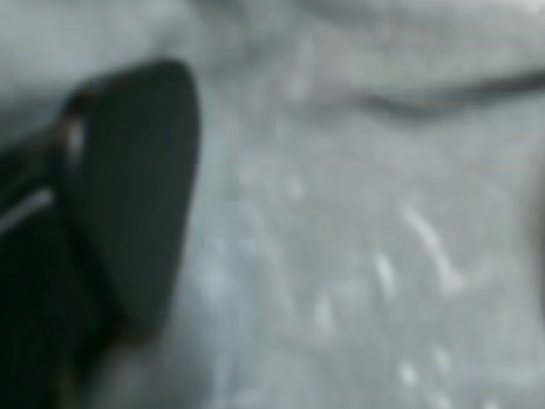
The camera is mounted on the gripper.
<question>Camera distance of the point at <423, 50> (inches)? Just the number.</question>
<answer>4.0</answer>
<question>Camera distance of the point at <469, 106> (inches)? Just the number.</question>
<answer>4.0</answer>
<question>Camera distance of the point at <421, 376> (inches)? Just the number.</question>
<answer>4.0</answer>
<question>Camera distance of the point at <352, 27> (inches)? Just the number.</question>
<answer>4.2</answer>
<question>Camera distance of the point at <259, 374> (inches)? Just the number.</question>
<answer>4.3</answer>
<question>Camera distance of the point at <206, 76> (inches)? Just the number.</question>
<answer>4.6</answer>
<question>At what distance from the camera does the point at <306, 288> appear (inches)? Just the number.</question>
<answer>4.3</answer>
